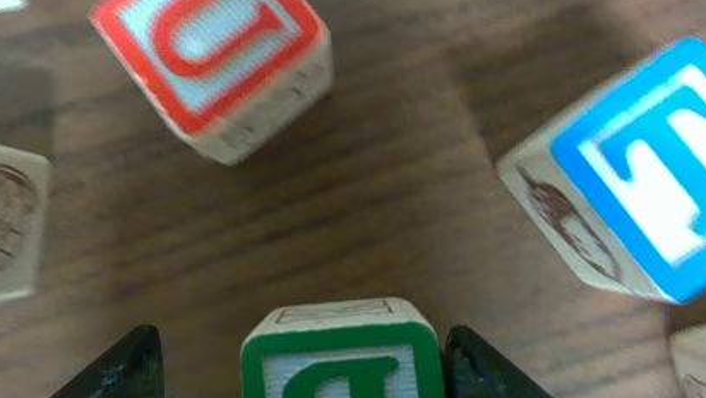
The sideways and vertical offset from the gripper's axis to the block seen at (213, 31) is 1.3 cm to the left and 5.1 cm up.
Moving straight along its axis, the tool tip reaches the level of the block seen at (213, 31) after 2.0 cm.
